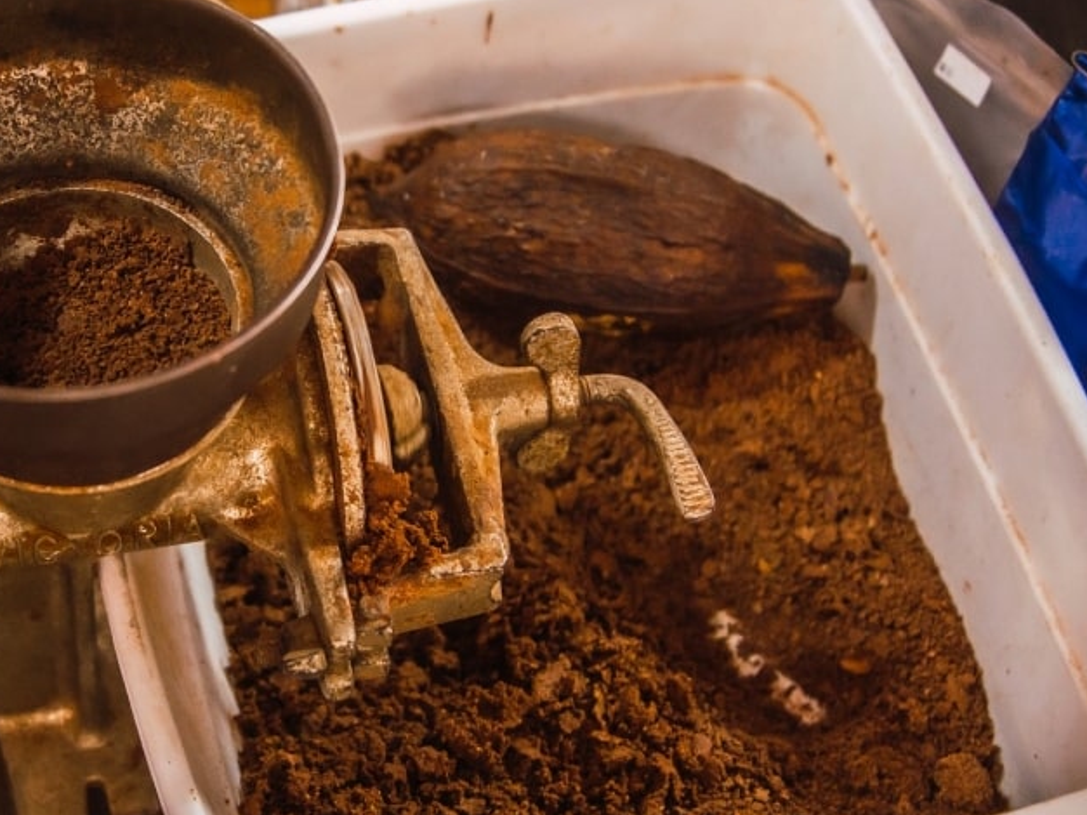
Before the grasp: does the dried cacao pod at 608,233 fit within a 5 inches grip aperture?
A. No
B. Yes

B

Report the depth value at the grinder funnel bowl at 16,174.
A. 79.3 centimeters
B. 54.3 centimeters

B

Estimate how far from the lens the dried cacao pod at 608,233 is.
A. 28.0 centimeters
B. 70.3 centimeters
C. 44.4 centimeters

B

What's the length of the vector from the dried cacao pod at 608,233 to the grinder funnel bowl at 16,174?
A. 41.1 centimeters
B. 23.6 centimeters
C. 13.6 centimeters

B

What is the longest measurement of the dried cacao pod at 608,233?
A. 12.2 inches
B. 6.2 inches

B

